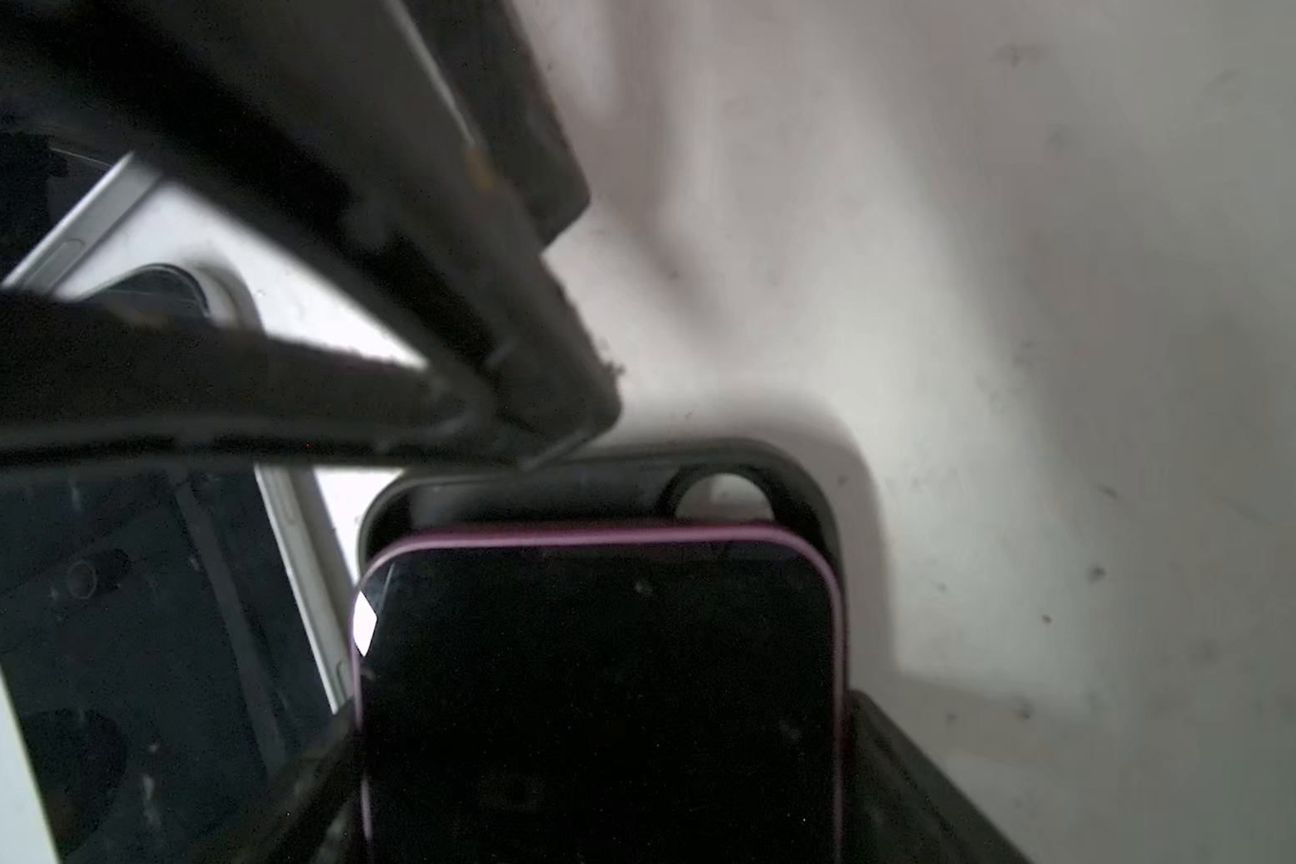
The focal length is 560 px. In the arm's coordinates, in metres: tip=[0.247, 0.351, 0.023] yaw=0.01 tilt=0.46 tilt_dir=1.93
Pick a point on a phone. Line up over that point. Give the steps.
Phone: pixel (604, 676)
Spot straight below the gripper: (603, 719)
Error right in the image ≈ 0.002 m
Error up in the image ≈ 0.012 m
Image right, in the arm's axes = (cos(yaw), sin(yaw)) = (cos(0.01), sin(0.01)) = (1.000, 0.010)
Image up, in the arm's axes = (-sin(yaw), cos(yaw)) = (-0.010, 1.000)
Move = error right × image right + error up × image up = 0.002 × (1.000, 0.010) + 0.012 × (-0.010, 1.000) = (0.002, 0.012) m
Goal = tip + move = (0.247, 0.351) + (0.002, 0.012) = (0.249, 0.363) m
Distance to move = √(0.002² + 0.012²) = 0.012 m
Lined up to begin with (within 0.02 m)? 0.012 < 0.02, so yes
